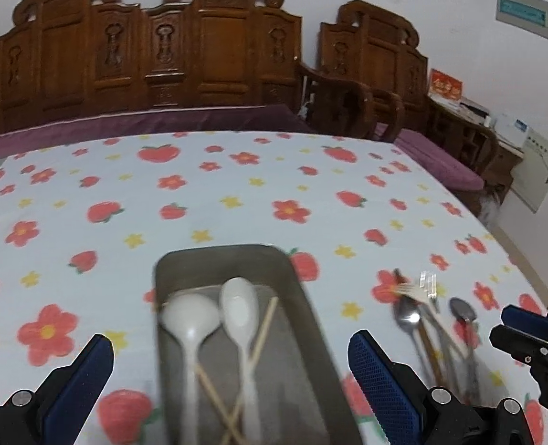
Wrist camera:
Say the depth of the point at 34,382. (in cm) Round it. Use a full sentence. From where the picture was taken, the point at 34,382 is about 16 centimeters away.
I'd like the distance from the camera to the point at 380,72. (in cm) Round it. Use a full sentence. Along the camera's viewing axis, the point at 380,72 is 134 centimeters out.
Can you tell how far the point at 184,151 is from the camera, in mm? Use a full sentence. Relative to the camera, the point at 184,151 sits at a depth of 530 millimeters.
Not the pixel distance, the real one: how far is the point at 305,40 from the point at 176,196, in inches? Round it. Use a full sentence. The point at 305,40 and the point at 176,196 are 47 inches apart.
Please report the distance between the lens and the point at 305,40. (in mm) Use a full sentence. The point at 305,40 has a depth from the camera of 1214 millimeters.
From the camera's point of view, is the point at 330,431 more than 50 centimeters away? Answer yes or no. No
